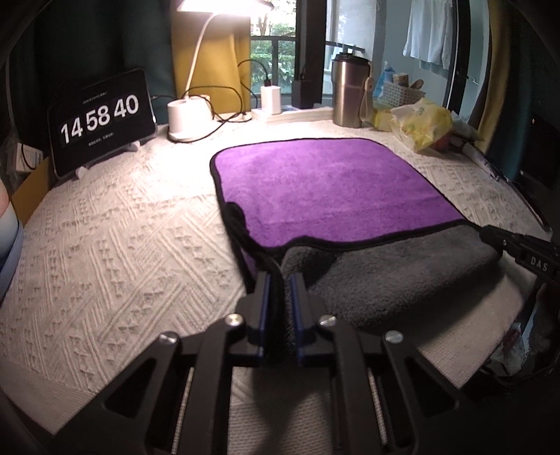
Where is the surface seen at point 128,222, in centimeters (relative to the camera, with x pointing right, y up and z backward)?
(-16.5, 0.4, -19.5)

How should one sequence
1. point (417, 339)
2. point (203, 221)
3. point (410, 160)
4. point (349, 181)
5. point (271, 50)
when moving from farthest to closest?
point (271, 50)
point (410, 160)
point (349, 181)
point (203, 221)
point (417, 339)

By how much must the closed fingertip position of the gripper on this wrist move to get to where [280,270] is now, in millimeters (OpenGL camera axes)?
(2, 7, -5)

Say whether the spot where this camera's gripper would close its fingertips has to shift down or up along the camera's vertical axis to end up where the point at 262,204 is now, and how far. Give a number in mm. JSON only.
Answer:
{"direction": "up", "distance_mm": 57}

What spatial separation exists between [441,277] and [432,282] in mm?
13

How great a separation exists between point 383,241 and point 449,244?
78 millimetres

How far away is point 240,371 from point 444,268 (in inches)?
6.62

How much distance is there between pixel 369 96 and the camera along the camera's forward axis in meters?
0.36

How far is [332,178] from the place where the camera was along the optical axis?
0.25m

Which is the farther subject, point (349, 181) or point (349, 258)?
point (349, 181)

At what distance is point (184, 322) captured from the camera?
126 millimetres

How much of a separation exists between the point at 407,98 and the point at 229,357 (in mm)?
637

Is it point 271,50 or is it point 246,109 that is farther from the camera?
point 271,50

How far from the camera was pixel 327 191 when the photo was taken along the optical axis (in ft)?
0.76

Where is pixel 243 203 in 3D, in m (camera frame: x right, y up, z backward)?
(-0.035, 0.023, -0.214)

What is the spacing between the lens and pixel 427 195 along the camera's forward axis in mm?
231

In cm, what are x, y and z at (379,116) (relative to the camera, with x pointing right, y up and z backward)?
(23.0, 24.9, -40.3)

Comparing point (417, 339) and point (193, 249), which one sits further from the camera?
point (193, 249)

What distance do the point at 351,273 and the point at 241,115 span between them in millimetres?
443

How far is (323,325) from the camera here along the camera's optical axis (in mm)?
76

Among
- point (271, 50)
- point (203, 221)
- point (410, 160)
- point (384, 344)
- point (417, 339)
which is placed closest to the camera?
point (384, 344)

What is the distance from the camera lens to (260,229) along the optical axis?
18.8cm

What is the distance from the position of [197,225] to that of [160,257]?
0.157 feet

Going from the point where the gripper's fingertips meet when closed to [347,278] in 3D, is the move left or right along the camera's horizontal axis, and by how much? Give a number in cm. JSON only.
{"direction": "right", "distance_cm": 4.7}

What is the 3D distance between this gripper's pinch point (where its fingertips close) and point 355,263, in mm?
61

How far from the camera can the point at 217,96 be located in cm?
39.8

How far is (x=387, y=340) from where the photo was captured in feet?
0.21
